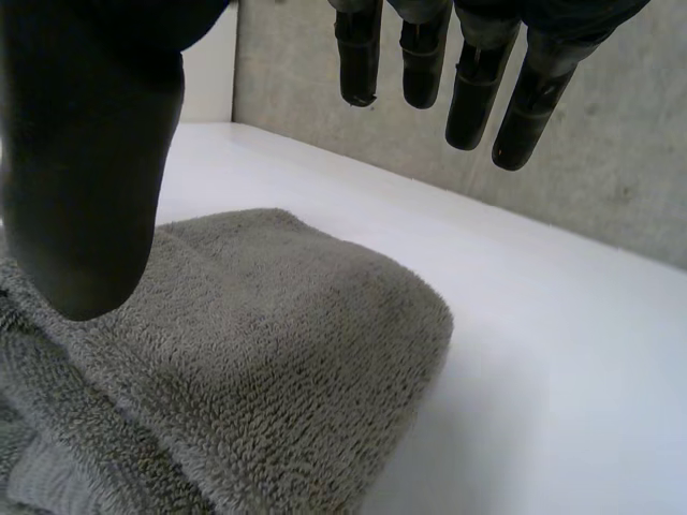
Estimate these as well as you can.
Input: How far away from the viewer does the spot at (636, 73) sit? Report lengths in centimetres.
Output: It's 52.6 centimetres away.
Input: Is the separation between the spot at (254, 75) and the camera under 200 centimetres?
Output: Yes.
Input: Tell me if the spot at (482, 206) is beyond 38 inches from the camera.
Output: No.
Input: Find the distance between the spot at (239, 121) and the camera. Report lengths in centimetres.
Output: About 96.3 centimetres.
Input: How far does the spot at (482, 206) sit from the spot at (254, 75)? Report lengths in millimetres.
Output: About 567 millimetres.
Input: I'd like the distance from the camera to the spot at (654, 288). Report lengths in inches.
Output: Close to 18.6 inches.
